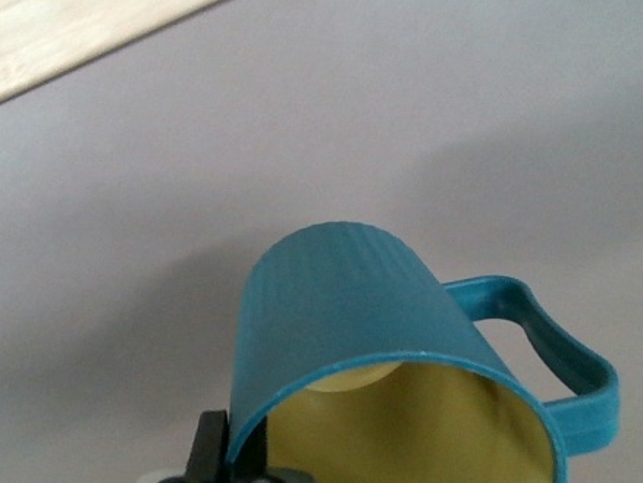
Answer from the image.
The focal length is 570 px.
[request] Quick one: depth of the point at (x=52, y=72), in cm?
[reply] around 30.7 centimetres
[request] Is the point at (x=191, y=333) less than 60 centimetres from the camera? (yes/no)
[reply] yes
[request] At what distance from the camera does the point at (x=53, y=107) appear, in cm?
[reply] around 32.4 centimetres
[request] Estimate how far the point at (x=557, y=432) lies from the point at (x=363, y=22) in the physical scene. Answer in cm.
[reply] around 24.8 centimetres
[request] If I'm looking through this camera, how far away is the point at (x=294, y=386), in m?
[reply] around 0.128 metres
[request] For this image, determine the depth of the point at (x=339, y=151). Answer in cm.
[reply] around 34.1 centimetres
